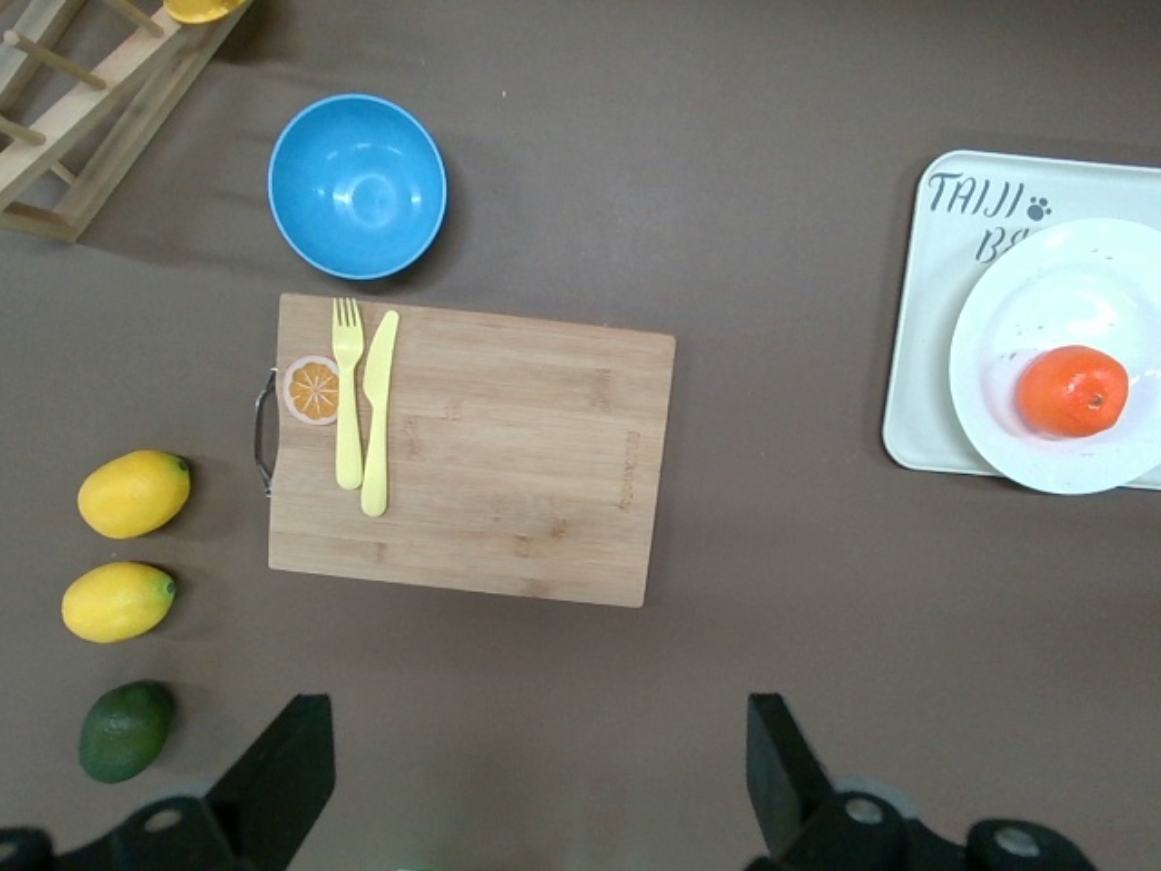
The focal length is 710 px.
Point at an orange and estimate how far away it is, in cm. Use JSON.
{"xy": [1074, 389], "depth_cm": 54.1}
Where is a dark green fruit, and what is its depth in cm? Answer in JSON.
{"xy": [127, 724], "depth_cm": 59.2}
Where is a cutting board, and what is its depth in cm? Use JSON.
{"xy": [526, 425], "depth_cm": 59.3}
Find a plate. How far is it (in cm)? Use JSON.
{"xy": [1078, 282], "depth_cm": 59.2}
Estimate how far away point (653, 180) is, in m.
0.581
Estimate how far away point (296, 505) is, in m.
0.603
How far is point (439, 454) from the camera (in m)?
0.597
